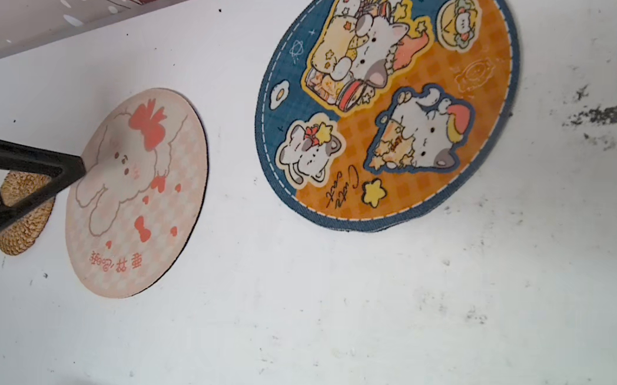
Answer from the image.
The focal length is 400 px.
For this image, determine the depth of the surface at 183,384. Approximately 11 inches.
the camera and the surface at 374,302 more than 6.3 inches apart? Yes.
Compared to the surface at 474,234, how much farther from the lens is the surface at 49,161? Approximately 4 inches.
Would you say the surface at 54,88 or the surface at 611,303 is farther from the camera? The surface at 54,88.
If I'm looking through this camera, how far away is the surface at 89,50? Approximately 18 inches.
Estimate, in the real 3D scene, the distance from the surface at 49,161 to the surface at 183,384. Approximately 8 inches.
Give the 3D distance separating the surface at 374,302 and the surface at 54,88. Approximately 18 inches.
If you stretched a string from the surface at 89,50 straight to the surface at 611,303, how long would it be? Approximately 20 inches.
